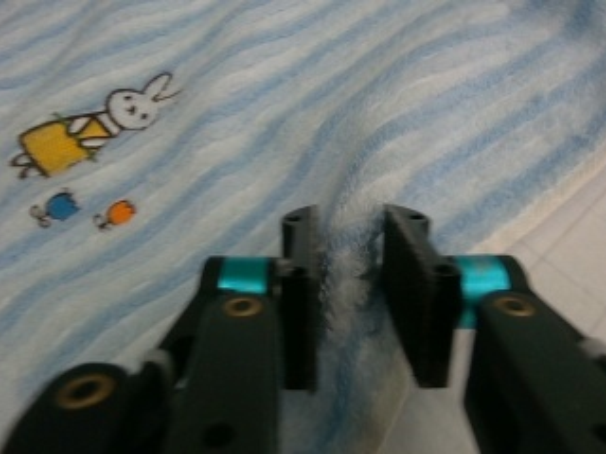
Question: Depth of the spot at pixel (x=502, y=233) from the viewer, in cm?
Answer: 9.5

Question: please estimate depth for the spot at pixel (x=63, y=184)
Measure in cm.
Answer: 11.4

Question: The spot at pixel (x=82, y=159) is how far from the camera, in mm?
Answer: 120

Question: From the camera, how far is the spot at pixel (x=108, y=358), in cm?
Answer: 8.9

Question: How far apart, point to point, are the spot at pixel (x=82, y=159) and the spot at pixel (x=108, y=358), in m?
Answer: 0.061

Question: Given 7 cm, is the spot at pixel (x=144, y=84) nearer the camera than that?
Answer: Nope

